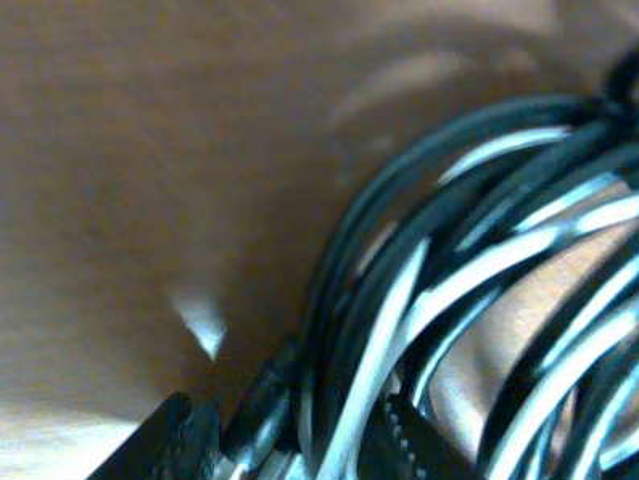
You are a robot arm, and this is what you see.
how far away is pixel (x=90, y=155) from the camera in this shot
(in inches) 3.1
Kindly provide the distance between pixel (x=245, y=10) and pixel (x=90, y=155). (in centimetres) 3.2
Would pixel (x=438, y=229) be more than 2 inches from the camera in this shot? Yes
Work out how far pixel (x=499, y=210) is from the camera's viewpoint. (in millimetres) 93
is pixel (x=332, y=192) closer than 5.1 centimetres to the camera No
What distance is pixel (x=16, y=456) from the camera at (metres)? 0.092
